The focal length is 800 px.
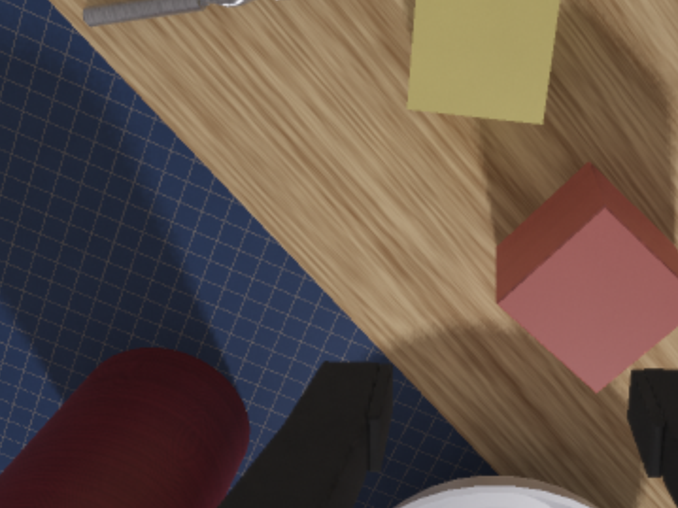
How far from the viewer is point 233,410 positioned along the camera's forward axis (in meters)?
0.327

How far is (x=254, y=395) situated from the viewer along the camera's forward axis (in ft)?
1.094

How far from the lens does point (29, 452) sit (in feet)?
0.926

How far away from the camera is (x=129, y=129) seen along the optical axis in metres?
0.297

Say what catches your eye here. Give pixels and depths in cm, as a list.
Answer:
- block (593, 278): 23.7 cm
- cube (482, 42): 22.1 cm
- mug (91, 495): 25.8 cm

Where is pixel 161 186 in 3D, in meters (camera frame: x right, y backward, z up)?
(-0.063, -0.304, 0.025)

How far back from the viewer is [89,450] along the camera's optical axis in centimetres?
27.5

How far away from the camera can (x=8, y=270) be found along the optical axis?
12.99 inches

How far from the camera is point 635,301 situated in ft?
0.778

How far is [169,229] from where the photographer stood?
310mm
